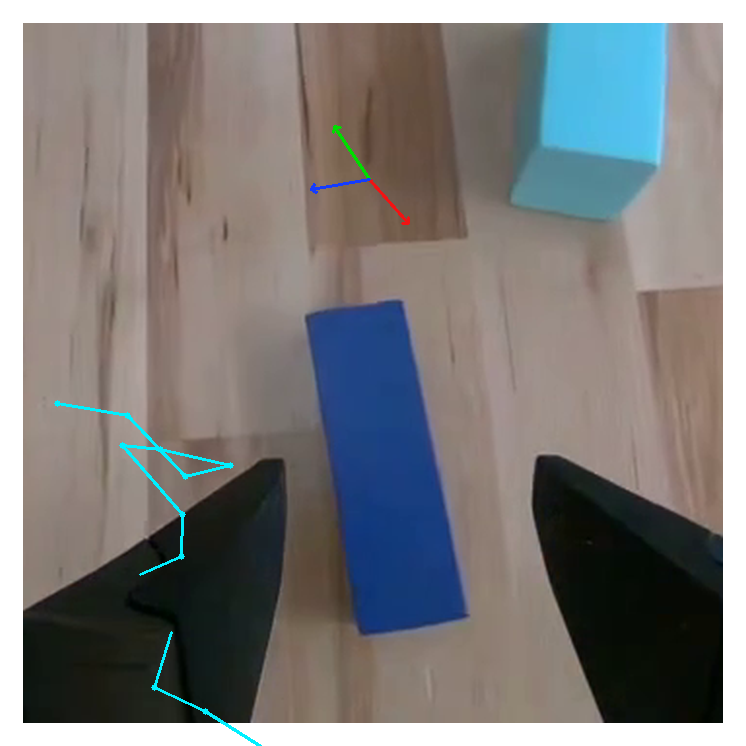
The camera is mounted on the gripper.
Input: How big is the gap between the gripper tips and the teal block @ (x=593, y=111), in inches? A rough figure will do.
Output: Around 4 inches to the teal block @ (x=593, y=111).
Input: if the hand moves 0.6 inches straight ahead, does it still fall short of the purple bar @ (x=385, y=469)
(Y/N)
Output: Y
